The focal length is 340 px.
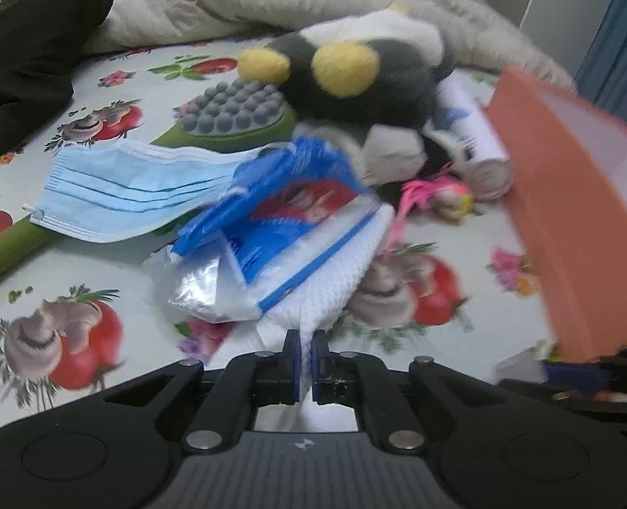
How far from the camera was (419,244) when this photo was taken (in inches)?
10.89

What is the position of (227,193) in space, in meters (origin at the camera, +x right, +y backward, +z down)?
(-0.047, -0.183, -0.034)

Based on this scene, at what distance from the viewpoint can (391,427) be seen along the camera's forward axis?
0.061m

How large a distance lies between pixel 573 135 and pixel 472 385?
27.5cm

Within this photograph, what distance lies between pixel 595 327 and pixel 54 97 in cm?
60.0

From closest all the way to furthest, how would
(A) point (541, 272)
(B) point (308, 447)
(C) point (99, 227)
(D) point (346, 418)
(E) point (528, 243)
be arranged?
(B) point (308, 447) < (D) point (346, 418) < (C) point (99, 227) < (A) point (541, 272) < (E) point (528, 243)

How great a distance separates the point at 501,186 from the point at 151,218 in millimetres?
325

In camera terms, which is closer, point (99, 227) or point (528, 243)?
point (99, 227)

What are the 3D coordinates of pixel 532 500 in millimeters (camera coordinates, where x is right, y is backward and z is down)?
(36, -35, 39)

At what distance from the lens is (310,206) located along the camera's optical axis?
21.5cm

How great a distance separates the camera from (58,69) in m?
0.316

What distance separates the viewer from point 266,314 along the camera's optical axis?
0.546 ft

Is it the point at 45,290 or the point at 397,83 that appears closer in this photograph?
the point at 45,290

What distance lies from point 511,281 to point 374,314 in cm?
14.0

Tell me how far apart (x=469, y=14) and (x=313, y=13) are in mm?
588

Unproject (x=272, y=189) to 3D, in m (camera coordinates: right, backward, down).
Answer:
(-0.024, -0.196, -0.038)

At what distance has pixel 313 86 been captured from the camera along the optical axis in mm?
314

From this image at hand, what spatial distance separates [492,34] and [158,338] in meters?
0.934

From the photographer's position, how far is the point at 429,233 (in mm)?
286

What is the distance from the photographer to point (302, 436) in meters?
0.059

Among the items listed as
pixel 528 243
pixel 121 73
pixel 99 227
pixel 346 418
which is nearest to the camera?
pixel 346 418

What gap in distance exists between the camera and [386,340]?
0.219 metres

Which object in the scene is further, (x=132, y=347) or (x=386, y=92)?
(x=386, y=92)
